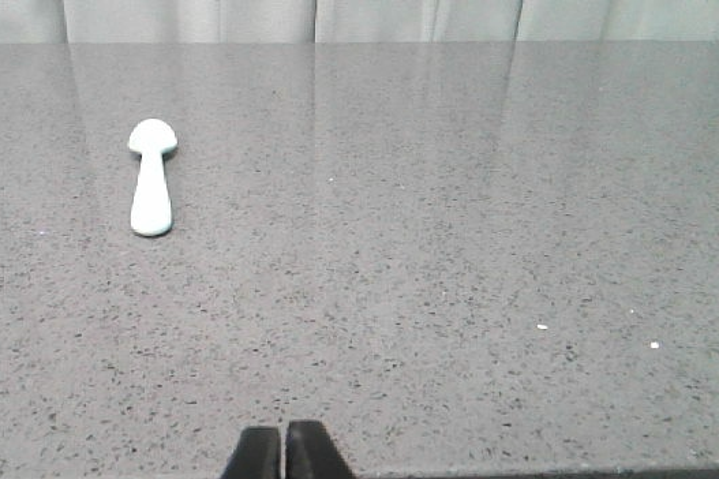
Lateral offset, tool tip to the spoon located at (x=150, y=189)? [centimeters]
Answer: It's 6.8cm to the left.
